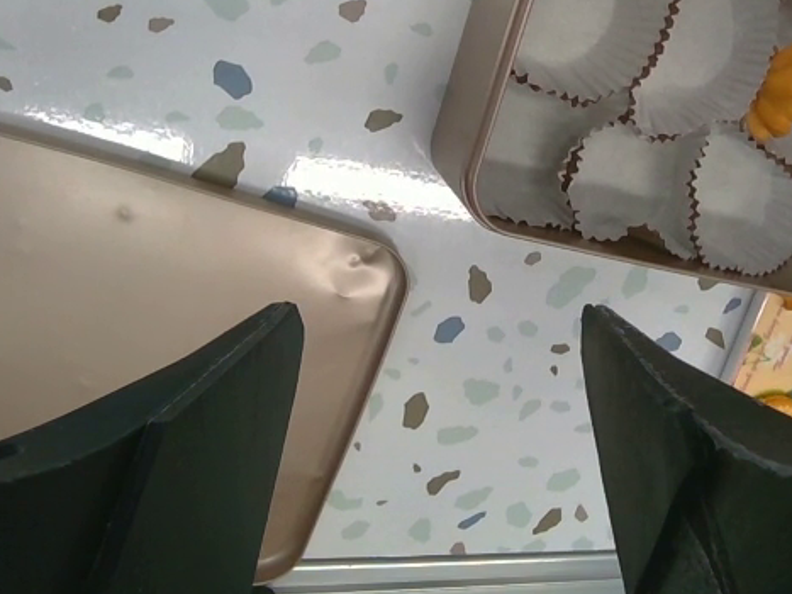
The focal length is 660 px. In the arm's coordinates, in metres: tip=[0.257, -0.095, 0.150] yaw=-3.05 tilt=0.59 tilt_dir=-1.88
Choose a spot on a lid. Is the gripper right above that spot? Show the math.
Lid: at (78, 270)
Where the gripper would land: (367, 168)
Gap right in the image ≈ -0.115 m
Gap up in the image ≈ -0.034 m
Image right, in the arm's axes = (cos(yaw), sin(yaw)) = (cos(-3.05), sin(-3.05)) = (-0.996, -0.091)
Image up, in the arm's axes = (-sin(yaw), cos(yaw)) = (0.091, -0.996)
Move = gap right × image right + gap up × image up = -0.115 × (-0.996, -0.091) + (-0.034) × (0.091, -0.996) = (0.111, 0.044) m
New position = tip + move = (0.257, -0.095) + (0.111, 0.044) = (0.368, -0.051) m
Distance to move = √(0.111² + 0.044²) = 0.119 m
Lined up (within 0.02 m)? 0.119 ≥ 0.02, so no
